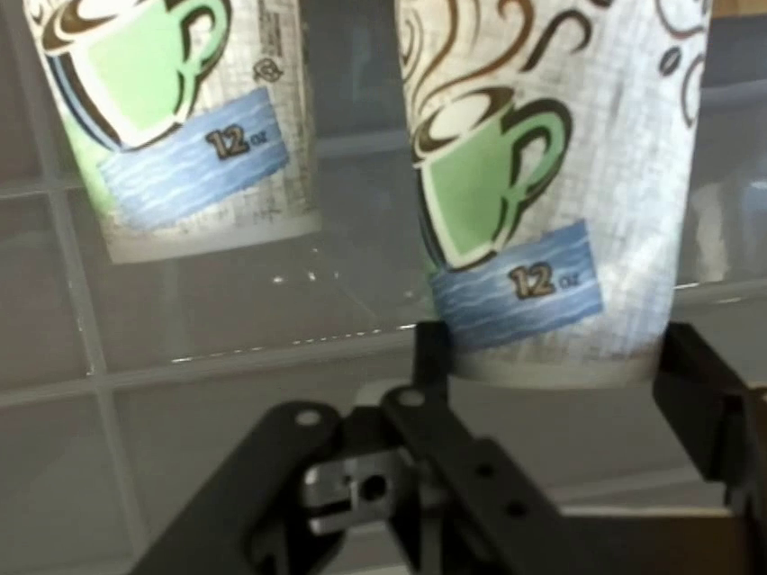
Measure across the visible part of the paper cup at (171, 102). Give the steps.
True span ≈ 6.3 cm
Opposite edges: (58, 110), (309, 94)
Apparent span = √((309 - 58)² + (110 - 94)²) = 252 px
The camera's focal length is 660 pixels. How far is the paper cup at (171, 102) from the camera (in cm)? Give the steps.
Distance from the camera = focal length · true span / apparent span = 660 · 6.3 / 252 = 16.5 cm
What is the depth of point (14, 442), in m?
0.34
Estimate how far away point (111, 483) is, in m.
0.35
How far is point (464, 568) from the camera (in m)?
0.09
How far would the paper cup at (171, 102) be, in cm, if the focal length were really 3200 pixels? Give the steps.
Distance from the camera = focal length · true span / apparent span = 3200 · 6.3 / 252 = 80.0 cm
